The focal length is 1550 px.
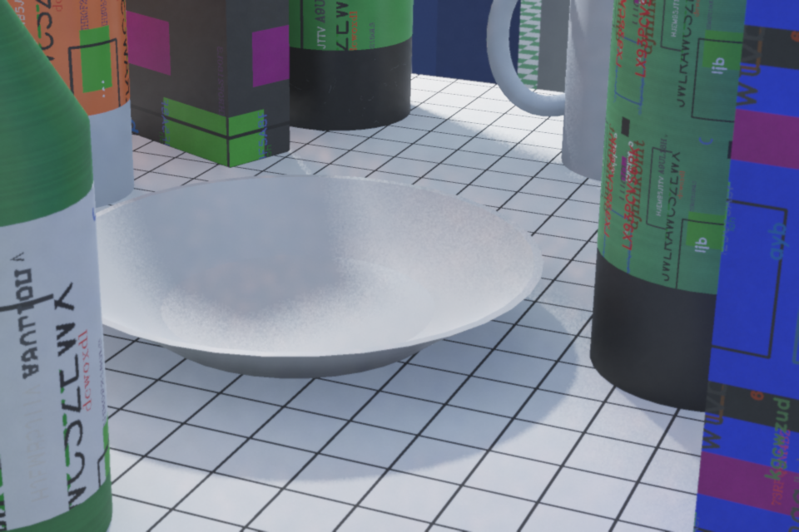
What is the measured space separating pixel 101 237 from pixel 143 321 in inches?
2.09

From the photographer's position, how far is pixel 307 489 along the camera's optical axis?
1.429 feet

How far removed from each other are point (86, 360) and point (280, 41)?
336 mm

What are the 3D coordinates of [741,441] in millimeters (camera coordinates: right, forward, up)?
(80, 364, -41)

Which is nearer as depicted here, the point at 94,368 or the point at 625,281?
the point at 94,368

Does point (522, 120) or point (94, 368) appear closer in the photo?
point (94, 368)

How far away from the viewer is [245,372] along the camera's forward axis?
498 mm

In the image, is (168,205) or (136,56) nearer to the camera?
(168,205)

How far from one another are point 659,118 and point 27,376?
0.20m

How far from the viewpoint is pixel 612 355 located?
498mm

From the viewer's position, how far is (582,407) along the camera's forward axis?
48.5 centimetres

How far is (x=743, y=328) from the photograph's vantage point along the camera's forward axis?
0.35 meters

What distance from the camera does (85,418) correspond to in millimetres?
392

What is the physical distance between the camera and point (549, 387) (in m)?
0.50

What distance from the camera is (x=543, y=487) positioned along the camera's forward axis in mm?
439

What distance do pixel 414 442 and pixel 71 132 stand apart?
0.493 feet

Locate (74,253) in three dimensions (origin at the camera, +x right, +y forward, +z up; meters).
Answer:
(-0.079, 0.376, 0.003)
